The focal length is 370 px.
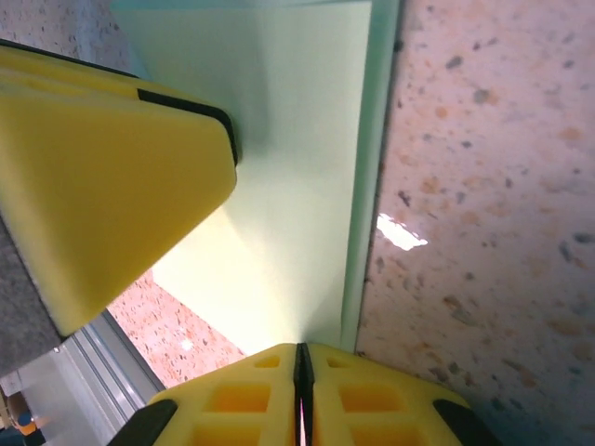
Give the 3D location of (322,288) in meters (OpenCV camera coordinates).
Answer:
(0.005, 0.014, 0.083)

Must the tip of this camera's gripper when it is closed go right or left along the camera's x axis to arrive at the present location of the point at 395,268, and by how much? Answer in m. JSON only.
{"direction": "right", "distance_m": 0.017}

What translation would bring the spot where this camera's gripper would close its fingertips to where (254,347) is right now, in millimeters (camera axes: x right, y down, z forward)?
(-15, 2, 17)

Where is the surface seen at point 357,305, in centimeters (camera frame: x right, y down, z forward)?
(1.3, 1.7, 7.8)

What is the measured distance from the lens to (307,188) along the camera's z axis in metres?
0.079

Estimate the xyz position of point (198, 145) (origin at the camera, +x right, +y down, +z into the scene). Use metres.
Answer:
(-0.018, -0.014, 0.065)

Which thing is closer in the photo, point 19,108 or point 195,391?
point 19,108

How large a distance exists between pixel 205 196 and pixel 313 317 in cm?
4.0

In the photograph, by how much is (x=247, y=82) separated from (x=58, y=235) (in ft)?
0.172

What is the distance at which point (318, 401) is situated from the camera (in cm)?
6.2

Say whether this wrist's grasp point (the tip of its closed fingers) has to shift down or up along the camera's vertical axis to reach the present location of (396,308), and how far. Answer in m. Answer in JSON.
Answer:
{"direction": "up", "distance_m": 0.018}

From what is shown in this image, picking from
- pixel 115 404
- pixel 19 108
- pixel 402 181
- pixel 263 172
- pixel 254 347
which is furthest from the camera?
pixel 115 404

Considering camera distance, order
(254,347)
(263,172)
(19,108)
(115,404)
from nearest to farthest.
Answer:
(19,108), (263,172), (254,347), (115,404)

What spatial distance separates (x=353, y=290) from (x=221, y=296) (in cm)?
5.3

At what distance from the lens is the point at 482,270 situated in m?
0.059

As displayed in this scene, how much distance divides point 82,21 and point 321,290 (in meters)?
0.133

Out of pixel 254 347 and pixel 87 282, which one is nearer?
pixel 87 282

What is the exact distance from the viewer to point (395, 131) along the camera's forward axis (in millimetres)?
63

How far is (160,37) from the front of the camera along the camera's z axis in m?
0.101

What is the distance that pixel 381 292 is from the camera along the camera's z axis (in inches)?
2.89

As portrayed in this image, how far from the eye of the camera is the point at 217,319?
121 mm

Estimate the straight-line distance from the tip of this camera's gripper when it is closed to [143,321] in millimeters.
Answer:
105

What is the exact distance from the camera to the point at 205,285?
0.394 ft

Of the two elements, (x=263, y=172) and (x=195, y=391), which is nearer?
(x=195, y=391)

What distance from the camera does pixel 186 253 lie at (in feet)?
0.404

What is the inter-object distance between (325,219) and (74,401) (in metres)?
0.373

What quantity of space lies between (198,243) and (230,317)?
0.025 meters
